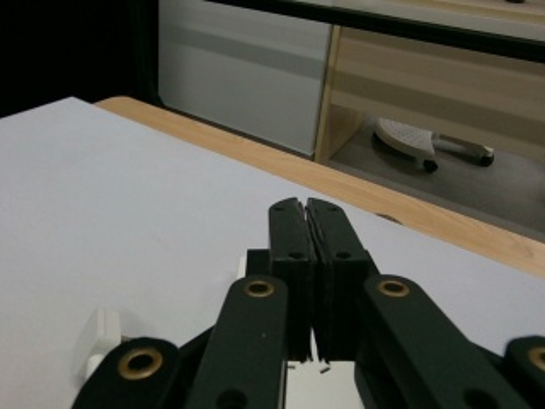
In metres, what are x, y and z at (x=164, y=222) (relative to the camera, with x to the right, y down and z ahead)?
(-0.111, 0.018, 0.379)

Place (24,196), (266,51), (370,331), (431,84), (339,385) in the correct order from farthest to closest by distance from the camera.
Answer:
1. (266,51)
2. (431,84)
3. (24,196)
4. (339,385)
5. (370,331)

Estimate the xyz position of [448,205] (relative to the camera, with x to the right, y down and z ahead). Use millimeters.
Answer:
(744, 4, 1563)

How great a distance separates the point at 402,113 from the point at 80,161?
123.2 centimetres

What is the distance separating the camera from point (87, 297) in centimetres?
29.6

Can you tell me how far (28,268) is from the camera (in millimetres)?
315

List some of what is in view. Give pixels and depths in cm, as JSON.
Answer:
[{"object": "plug", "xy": [101, 331], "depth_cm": 23.1}]

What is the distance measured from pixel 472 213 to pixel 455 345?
5.477 feet

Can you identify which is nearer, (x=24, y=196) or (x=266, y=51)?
(x=24, y=196)

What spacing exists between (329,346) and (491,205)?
1.770m

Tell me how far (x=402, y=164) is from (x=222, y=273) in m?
1.651

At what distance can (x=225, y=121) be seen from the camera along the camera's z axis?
1.781 metres

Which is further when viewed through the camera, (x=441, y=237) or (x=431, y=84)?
(x=431, y=84)

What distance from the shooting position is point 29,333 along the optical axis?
0.266 meters

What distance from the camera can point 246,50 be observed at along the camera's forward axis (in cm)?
155.2

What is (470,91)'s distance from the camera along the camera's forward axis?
4.132 feet

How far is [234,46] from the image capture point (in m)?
1.573

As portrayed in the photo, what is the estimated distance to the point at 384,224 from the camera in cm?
40.3
